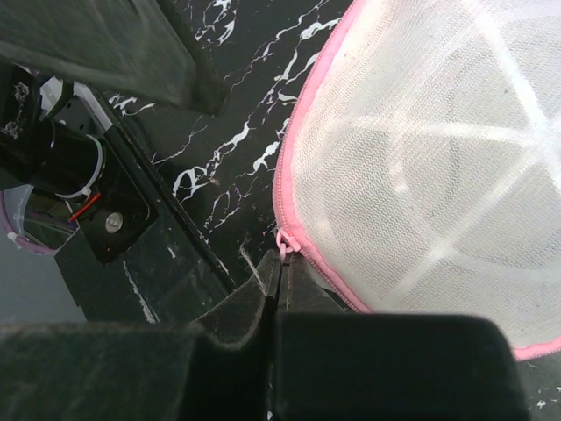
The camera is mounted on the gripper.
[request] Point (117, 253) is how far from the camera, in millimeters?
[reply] Maybe 347mm.
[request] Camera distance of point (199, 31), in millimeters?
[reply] It's 383mm away.
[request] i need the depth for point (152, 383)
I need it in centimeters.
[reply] 3.1cm, roughly.
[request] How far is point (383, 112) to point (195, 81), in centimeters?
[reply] My estimate is 6.8cm.
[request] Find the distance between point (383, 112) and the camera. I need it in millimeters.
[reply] 132mm from the camera.
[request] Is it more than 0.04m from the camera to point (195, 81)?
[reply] yes
